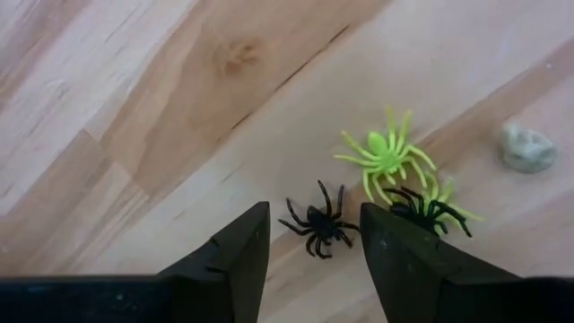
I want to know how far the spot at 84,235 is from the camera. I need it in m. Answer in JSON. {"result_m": 0.136}
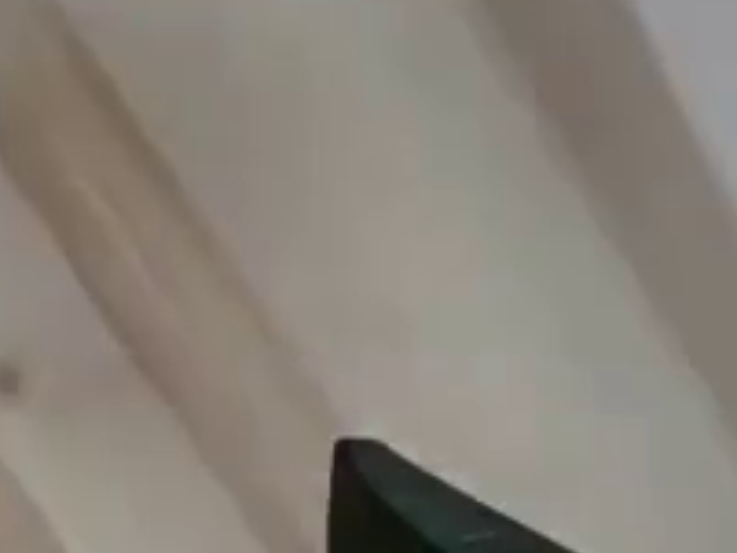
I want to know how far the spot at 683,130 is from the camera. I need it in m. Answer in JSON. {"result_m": 0.204}
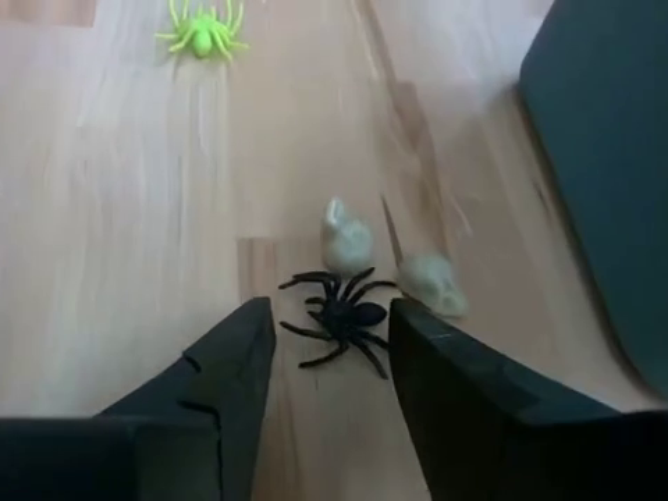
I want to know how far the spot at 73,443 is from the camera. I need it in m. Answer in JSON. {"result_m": 0.034}
